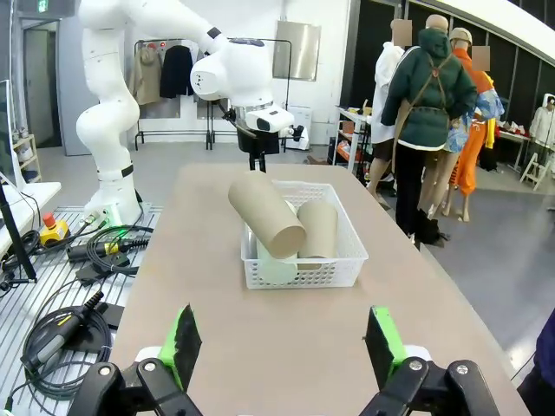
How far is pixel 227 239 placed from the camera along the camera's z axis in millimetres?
659

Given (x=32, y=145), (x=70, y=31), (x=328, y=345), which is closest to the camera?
(x=328, y=345)

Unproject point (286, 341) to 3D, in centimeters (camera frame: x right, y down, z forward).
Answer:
(1.2, 17.8, 43.7)

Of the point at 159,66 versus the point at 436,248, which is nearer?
the point at 436,248

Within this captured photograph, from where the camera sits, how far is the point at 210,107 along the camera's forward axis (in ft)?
13.03

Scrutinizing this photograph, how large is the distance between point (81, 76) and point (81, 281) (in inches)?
151.58

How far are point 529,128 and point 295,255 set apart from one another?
6.07 meters

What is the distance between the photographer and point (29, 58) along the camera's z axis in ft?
10.17

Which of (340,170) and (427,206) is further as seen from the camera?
(427,206)

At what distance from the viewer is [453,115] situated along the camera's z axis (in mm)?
1825

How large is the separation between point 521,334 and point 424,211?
48.36 inches

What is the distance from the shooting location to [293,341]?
43.8 centimetres

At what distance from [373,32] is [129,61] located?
326.6 centimetres

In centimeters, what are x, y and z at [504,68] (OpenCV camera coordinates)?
(367.3, -244.8, 374.5)

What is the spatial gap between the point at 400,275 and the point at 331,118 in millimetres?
3990

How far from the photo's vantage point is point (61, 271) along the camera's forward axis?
2.328 ft

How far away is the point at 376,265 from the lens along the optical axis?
2.005 feet

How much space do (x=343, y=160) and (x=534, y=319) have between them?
267.6 cm

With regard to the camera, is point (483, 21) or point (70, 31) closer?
point (70, 31)

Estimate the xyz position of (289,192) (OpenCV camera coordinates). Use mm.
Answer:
(26, -62, 739)

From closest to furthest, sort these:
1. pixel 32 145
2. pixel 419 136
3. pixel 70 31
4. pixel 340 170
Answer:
pixel 340 170, pixel 419 136, pixel 32 145, pixel 70 31

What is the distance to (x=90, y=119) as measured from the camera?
2.245ft

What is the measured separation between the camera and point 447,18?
3.43 metres
